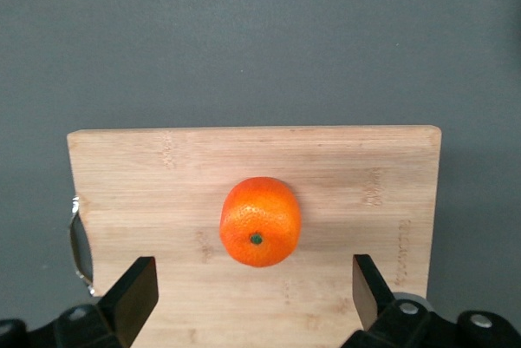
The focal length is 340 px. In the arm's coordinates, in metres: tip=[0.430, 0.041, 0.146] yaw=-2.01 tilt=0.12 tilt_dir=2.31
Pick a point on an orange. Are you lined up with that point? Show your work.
Orange: at (260, 228)
Spot straight below the gripper: (268, 211)
Offset right in the picture ≈ -0.006 m
Offset up in the picture ≈ -0.013 m
Picture right, in the arm's axes = (cos(yaw), sin(yaw)) = (cos(-2.01), sin(-2.01)) = (-0.425, -0.905)
Picture up, in the arm's axes = (-sin(yaw), cos(yaw)) = (0.905, -0.425)
Move = offset right × picture right + offset up × picture up = -0.006 × (-0.425, -0.905) + (-0.013) × (0.905, -0.425) = (-0.009, 0.011) m
Target = tip + move = (0.430, 0.041) + (-0.009, 0.011) = (0.421, 0.052) m
Distance to move = √((-0.009)² + 0.011²) = 0.014 m
Lined up (within 0.02 m)? 0.014 < 0.02, so yes
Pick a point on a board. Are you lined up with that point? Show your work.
Board: at (152, 187)
Spot straight below the gripper: (268, 211)
Offset right in the picture ≈ -0.110 m
Offset up in the picture ≈ 0.002 m
Picture right, in the arm's axes = (cos(yaw), sin(yaw)) = (cos(-2.01), sin(-2.01)) = (-0.425, -0.905)
Picture up, in the arm's axes = (-sin(yaw), cos(yaw)) = (0.905, -0.425)
Move = offset right × picture right + offset up × picture up = -0.110 × (-0.425, -0.905) + 0.002 × (0.905, -0.425) = (0.049, 0.099) m
Target = tip + move = (0.430, 0.041) + (0.049, 0.099) = (0.479, 0.140) m
Distance to move = √(0.049² + 0.099²) = 0.110 m
Lined up (within 0.02 m)? 0.110 ≥ 0.02, so no
